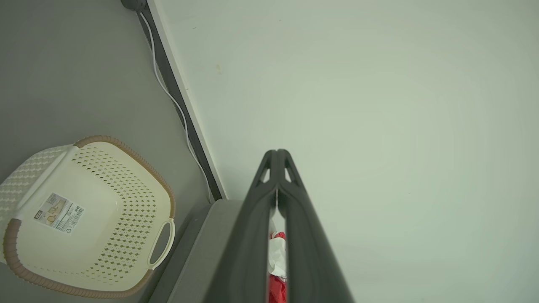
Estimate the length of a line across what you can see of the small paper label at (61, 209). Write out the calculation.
True size ≈ 5.3 cm
Edges: (52, 227), (67, 199)
Size in pixels = sqrt((67 - 52)^2 + (227 - 199)^2) = 32 px
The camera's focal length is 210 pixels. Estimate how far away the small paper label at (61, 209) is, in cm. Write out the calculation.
Depth = focal length * true size / size in pixels = 210 * 5.3 / 32 = 34.8 cm
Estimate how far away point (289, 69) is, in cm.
55.6
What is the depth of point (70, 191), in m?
0.375
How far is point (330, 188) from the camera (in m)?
0.805
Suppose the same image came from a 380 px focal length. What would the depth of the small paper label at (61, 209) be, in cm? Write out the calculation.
Depth = focal length * true size / size in pixels = 380 * 5.3 / 32 = 62.9 cm
